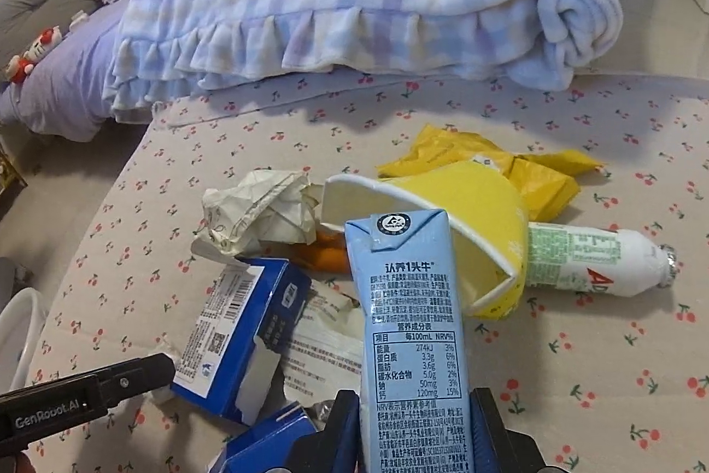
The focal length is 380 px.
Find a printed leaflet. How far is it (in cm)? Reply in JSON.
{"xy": [325, 355], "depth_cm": 18.0}
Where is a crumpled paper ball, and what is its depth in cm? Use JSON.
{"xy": [260, 213], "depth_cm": 18.6}
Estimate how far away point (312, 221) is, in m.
0.20
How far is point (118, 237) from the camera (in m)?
0.26
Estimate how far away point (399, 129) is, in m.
0.26
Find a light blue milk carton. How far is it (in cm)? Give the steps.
Position in the image: (412, 339)
Opposite edges: (361, 407), (469, 399)
Apparent span = √((469 − 361)² + (407 − 399)²) = 108 px
Actual span ≈ 3.1 cm
Distance = focal length × actual span / apparent span = 380 × 3.1 / 108 = 10.9 cm
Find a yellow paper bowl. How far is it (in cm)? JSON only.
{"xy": [467, 219], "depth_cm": 15.1}
